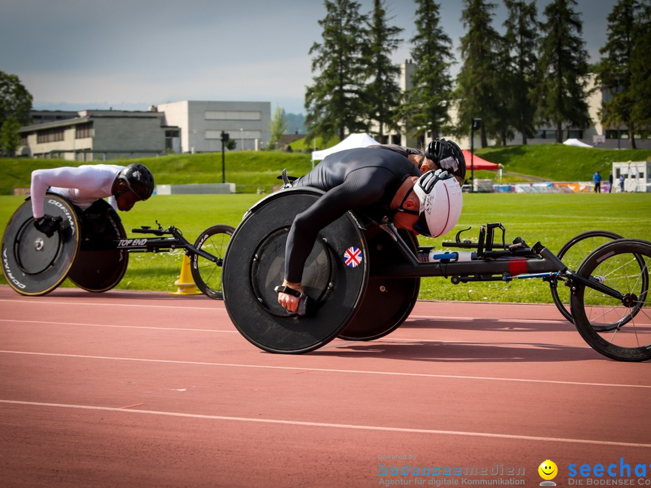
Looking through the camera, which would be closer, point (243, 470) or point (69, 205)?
point (243, 470)

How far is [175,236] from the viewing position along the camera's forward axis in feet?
36.8

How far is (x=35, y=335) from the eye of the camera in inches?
330

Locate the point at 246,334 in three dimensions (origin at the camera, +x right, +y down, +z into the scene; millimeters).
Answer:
(-662, 758, 6956)

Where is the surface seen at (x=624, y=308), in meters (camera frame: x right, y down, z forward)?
(2.66, 0.58, 7.37)

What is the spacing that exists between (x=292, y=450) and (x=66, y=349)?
12.6ft

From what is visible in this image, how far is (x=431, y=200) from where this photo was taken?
6.65 m

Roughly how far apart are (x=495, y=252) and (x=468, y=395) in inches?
65.5

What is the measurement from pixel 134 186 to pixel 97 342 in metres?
3.80

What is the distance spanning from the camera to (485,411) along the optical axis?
507 centimetres

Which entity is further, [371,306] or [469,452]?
[371,306]

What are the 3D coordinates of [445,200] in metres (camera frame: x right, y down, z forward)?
(0.97, -0.35, 6.71)

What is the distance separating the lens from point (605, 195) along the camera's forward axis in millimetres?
52351

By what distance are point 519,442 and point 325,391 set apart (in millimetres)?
1623

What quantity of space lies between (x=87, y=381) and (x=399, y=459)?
2.86 meters

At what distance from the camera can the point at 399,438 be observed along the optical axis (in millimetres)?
4514

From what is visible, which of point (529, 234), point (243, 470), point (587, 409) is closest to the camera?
point (243, 470)

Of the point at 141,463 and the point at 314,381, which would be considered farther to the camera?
the point at 314,381

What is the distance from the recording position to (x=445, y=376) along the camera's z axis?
6.12m

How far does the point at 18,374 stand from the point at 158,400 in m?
1.58

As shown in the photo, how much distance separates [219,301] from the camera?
36.8 feet

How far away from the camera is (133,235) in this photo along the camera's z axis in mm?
22979

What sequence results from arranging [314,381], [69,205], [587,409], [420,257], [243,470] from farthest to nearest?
[69,205] > [420,257] > [314,381] > [587,409] > [243,470]
